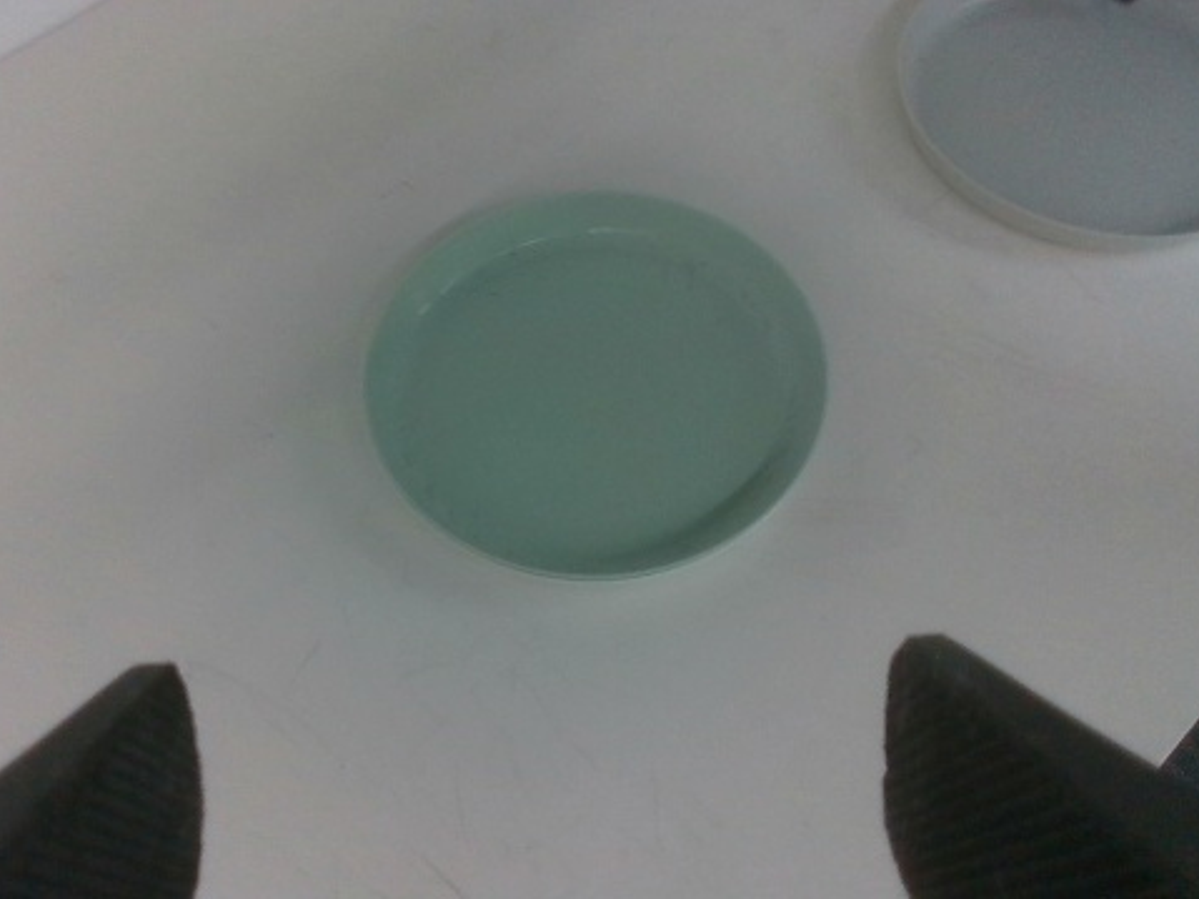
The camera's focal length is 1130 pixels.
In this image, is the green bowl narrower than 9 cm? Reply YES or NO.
NO

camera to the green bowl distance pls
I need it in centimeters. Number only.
49.1

